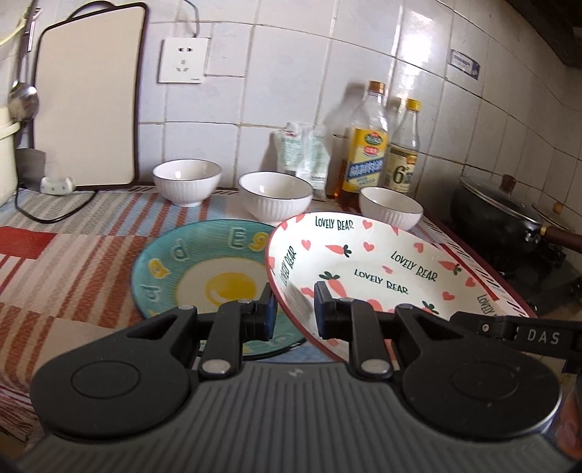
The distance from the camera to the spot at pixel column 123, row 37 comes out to 0.33 metres.
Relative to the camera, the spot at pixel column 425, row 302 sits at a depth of 0.21 metres.
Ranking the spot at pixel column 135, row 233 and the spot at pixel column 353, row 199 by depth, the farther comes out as the spot at pixel column 353, row 199.
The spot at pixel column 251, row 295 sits 0.27 metres from the camera.
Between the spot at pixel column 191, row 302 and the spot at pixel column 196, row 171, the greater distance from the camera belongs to the spot at pixel column 196, row 171.
